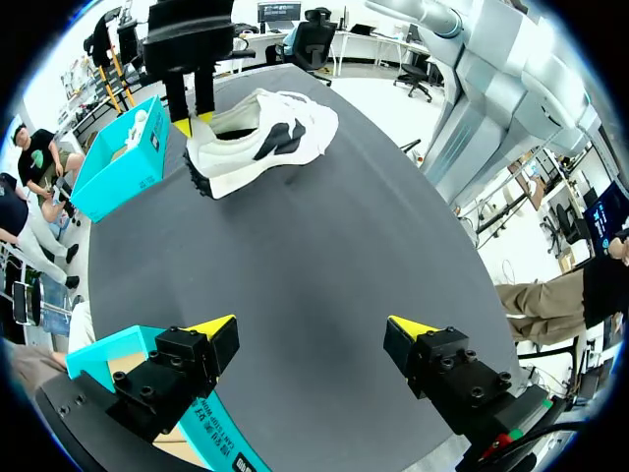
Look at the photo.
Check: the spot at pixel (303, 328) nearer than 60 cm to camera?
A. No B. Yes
B
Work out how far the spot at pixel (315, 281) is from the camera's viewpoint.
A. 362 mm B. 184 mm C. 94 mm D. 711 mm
A
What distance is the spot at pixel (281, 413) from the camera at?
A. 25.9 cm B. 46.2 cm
A
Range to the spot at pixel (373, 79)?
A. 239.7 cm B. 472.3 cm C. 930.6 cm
A
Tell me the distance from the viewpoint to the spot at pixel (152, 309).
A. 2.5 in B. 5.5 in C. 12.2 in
C
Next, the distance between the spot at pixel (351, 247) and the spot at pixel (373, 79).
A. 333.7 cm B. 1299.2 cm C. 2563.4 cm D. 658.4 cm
A
